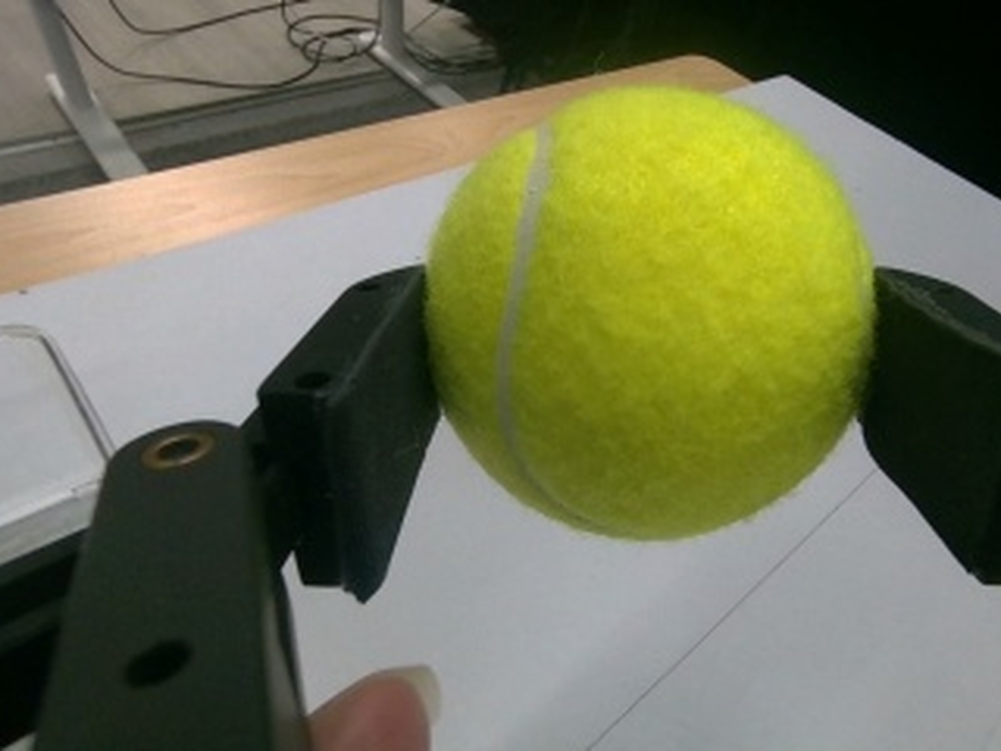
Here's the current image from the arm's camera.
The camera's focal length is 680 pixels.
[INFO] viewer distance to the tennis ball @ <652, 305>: 8.4cm
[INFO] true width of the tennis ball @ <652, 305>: 6.4cm
